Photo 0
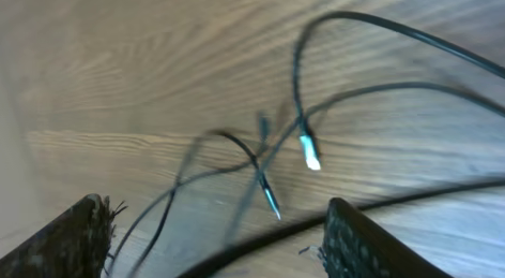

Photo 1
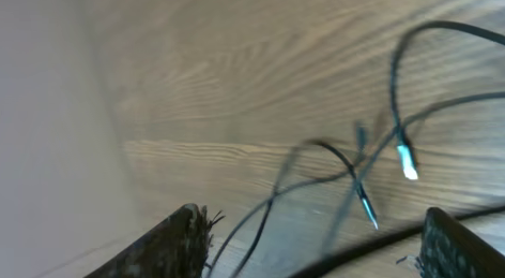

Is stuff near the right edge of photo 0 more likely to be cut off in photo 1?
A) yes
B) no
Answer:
A
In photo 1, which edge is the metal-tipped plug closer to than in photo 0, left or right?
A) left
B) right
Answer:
B
